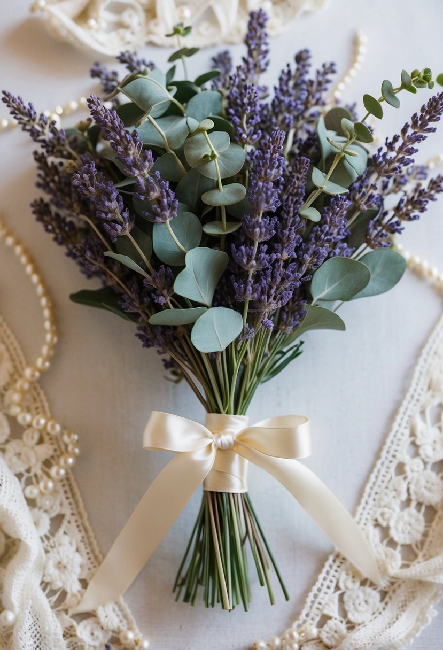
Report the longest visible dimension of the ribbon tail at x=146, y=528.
12.7 cm.
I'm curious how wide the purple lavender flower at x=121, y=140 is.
1.5 cm.
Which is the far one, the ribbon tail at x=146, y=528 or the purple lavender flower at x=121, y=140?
The ribbon tail.
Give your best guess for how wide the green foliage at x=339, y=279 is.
2.6 cm.
